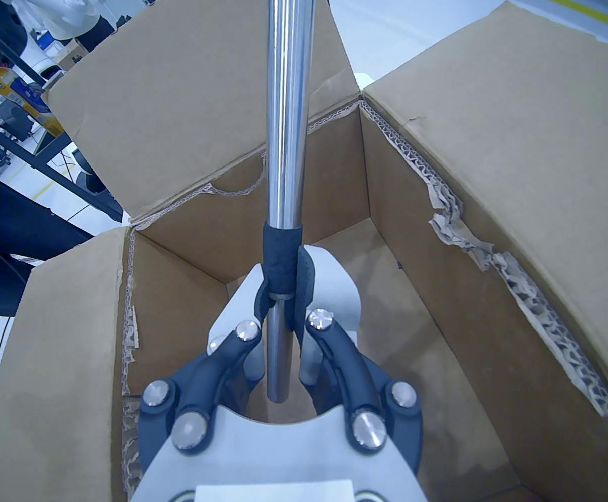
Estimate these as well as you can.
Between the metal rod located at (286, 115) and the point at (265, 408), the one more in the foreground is the metal rod located at (286, 115).
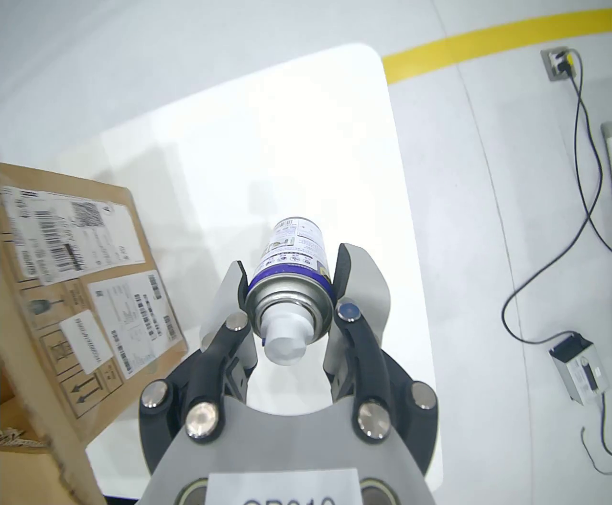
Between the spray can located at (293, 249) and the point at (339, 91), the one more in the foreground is the spray can located at (293, 249).
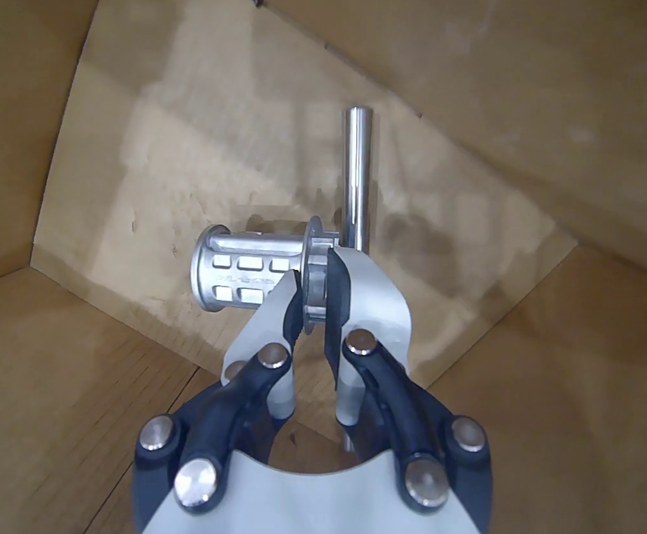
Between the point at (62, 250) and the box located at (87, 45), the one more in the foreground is the box located at (87, 45).
